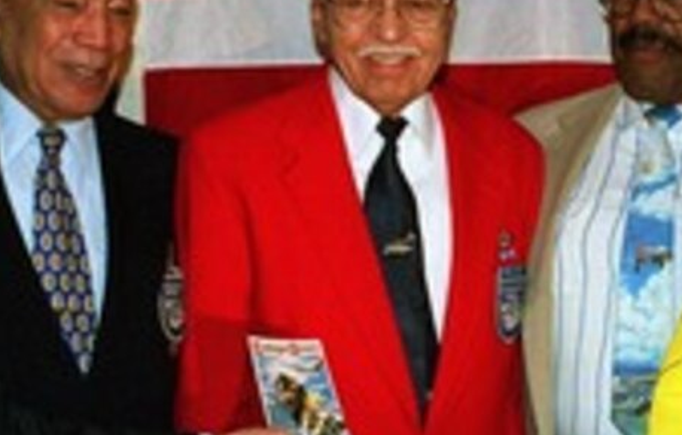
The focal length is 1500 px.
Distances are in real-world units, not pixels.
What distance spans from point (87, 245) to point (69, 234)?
0.06 meters

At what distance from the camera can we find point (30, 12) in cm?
267

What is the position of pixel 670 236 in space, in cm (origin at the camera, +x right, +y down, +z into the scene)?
(60, 3, 271)

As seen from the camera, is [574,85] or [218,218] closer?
[218,218]

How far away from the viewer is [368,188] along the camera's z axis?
253 cm

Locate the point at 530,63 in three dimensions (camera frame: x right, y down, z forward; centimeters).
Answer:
(43, -35, 336)

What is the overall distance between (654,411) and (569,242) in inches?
20.2

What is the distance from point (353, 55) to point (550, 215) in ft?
1.67

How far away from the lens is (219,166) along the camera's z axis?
2.50 metres

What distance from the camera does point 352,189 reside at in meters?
2.48

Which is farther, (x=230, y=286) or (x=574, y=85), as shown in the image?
(x=574, y=85)

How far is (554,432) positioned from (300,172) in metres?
0.71

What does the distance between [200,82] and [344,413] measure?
125cm

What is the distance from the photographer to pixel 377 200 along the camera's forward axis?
2521 mm

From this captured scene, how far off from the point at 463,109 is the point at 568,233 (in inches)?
12.2

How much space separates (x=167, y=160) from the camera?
281cm

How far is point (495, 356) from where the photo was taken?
250 cm

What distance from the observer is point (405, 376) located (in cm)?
241

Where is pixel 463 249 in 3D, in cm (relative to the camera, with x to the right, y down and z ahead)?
(20, 5, 249)

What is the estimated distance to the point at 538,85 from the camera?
336cm
